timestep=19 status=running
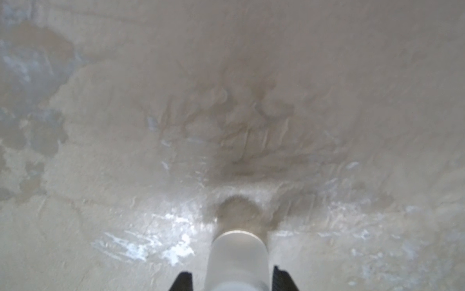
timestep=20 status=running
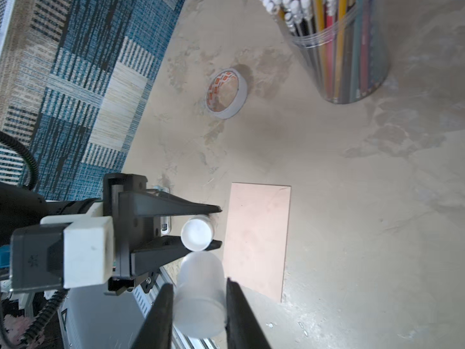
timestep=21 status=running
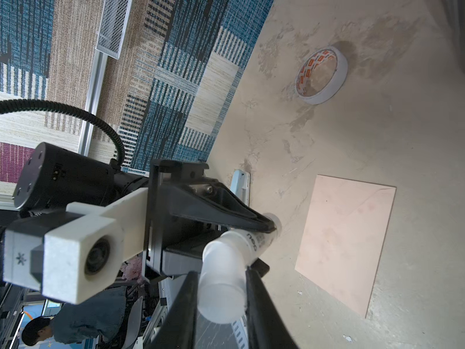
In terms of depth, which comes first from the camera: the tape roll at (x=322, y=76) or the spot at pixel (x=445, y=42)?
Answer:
the spot at pixel (x=445, y=42)
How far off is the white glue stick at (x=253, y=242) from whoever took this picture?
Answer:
around 13.2 cm
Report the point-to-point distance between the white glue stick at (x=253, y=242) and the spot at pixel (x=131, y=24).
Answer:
around 64.3 cm
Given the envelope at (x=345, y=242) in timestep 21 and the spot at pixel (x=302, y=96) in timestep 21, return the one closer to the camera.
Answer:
the envelope at (x=345, y=242) in timestep 21
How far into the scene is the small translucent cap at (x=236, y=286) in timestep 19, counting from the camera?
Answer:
around 9.2 cm
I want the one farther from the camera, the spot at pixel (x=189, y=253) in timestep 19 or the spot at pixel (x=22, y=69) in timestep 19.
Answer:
the spot at pixel (x=189, y=253) in timestep 19
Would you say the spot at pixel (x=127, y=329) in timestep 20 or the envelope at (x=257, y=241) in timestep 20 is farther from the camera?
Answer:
the spot at pixel (x=127, y=329) in timestep 20
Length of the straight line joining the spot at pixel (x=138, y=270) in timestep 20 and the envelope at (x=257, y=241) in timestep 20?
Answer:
around 22.8 cm
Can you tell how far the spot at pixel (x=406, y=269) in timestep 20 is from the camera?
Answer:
around 26.9 cm
